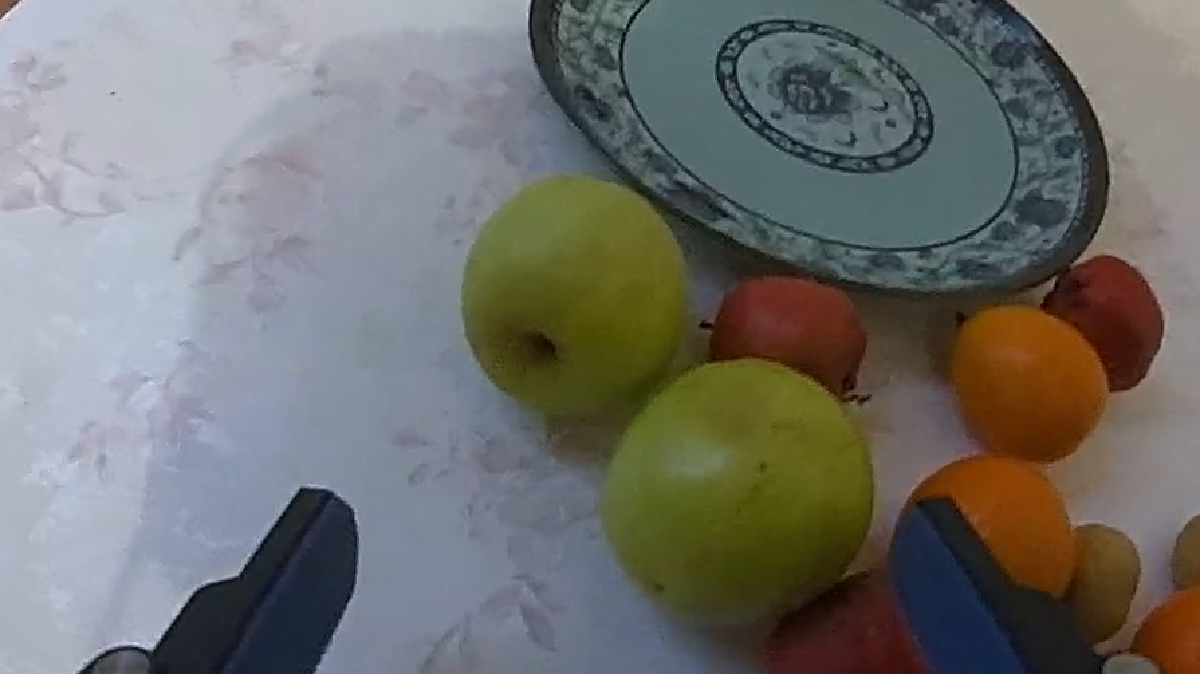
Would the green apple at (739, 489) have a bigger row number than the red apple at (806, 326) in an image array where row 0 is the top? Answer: yes
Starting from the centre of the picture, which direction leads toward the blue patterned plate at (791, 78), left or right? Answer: right
